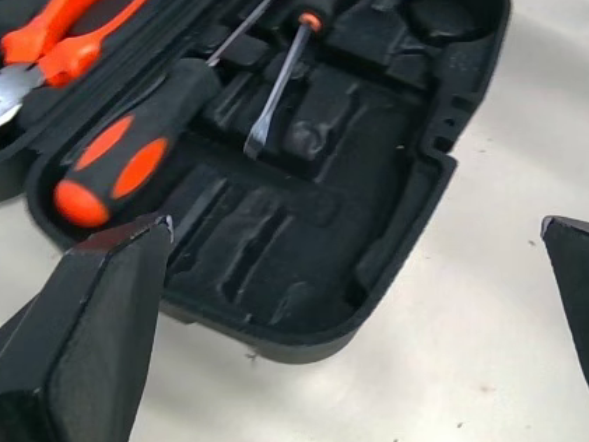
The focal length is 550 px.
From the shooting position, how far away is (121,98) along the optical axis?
23.5 centimetres

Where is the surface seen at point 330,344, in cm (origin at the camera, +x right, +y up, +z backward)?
(1.2, -4.1, -18.5)

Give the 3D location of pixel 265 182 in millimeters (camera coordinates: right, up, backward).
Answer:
(-12, 16, -230)

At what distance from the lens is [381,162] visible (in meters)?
0.243

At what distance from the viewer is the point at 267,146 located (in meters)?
0.236

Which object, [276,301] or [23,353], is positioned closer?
[23,353]

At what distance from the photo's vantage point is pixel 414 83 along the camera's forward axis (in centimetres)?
26.7

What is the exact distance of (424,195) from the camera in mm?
216

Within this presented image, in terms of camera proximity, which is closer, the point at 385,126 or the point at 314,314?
the point at 314,314

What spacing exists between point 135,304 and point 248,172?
0.489ft

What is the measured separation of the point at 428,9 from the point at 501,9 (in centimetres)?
3.8

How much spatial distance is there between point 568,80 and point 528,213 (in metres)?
0.101

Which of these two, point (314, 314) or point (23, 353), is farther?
point (314, 314)

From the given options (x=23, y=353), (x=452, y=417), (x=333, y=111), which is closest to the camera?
(x=23, y=353)

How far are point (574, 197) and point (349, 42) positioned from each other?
0.130 meters

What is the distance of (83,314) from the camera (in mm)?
68

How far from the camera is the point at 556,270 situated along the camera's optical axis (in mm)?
98

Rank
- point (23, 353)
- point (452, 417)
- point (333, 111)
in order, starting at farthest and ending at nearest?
point (333, 111) > point (452, 417) > point (23, 353)

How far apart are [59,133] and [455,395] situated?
0.592ft

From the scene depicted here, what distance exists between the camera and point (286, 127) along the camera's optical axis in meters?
0.239

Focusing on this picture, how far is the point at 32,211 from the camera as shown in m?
0.200

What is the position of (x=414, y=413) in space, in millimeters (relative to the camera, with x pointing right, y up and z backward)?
(42, -67, -191)

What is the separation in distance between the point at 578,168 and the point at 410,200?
0.102 metres
